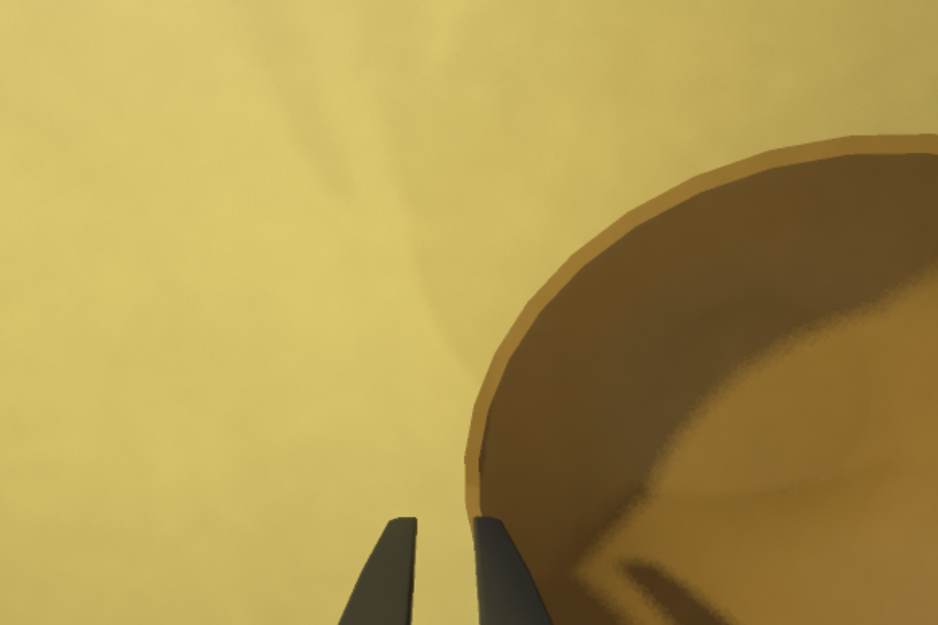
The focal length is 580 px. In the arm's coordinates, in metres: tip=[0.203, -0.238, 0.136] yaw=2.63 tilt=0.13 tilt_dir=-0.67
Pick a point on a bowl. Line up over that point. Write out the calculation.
Bowl: pixel (743, 414)
Where the gripper would land: (466, 404)
Offset right in the image ≈ 0.071 m
Offset up in the image ≈ 0.004 m
Image right, in the arm's axes = (cos(yaw), sin(yaw)) = (cos(2.63), sin(2.63)) = (-0.872, 0.490)
Image up, in the arm's axes = (-sin(yaw), cos(yaw)) = (-0.490, -0.872)
Move = offset right × image right + offset up × image up = 0.071 × (-0.872, 0.490) + 0.004 × (-0.490, -0.872) = (-0.064, 0.031) m
Goal = tip + move = (0.203, -0.238) + (-0.064, 0.031) = (0.139, -0.207) m
Length of the move = √((-0.064)² + 0.031²) = 0.071 m
Lined up already (within 0.02 m)? 0.071 ≥ 0.02, so no
